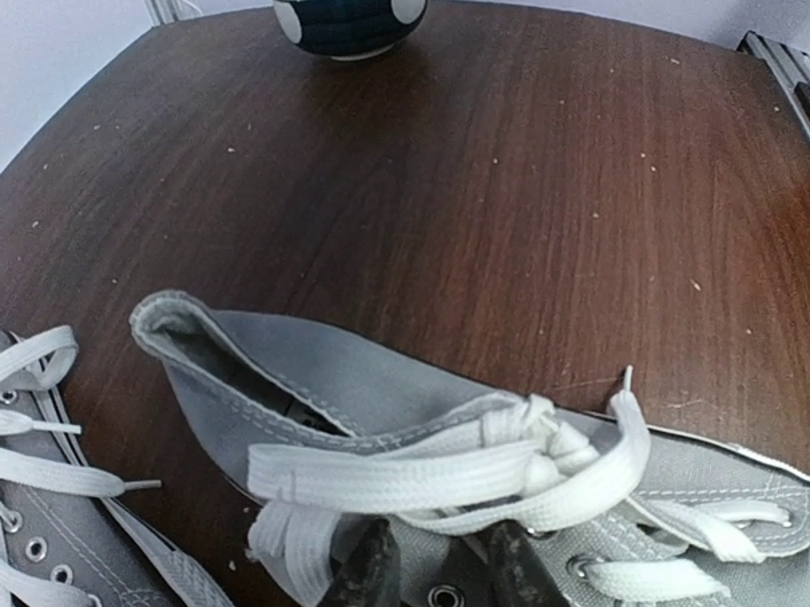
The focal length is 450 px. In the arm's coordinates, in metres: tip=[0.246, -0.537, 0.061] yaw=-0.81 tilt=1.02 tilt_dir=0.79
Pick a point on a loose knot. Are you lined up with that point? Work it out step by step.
Loose knot: pixel (552, 445)
Spot straight below the gripper: (444, 540)
Error right in the image ≈ 0.024 m
Error up in the image ≈ 0.018 m
Image right, in the arm's axes = (cos(yaw), sin(yaw)) = (cos(-0.81), sin(-0.81)) = (0.689, -0.724)
Image up, in the arm's axes = (-sin(yaw), cos(yaw)) = (0.724, 0.689)
Move = error right · image right + error up · image up = 0.024 · (0.689, -0.724) + 0.018 · (0.724, 0.689) = (0.030, -0.005) m
Goal = tip + move = (0.246, -0.537) + (0.030, -0.005) = (0.276, -0.542) m
Length of the move = √(0.030² + (-0.005)²) = 0.030 m
Lined up (within 0.02 m)? 0.030 ≥ 0.02, so no
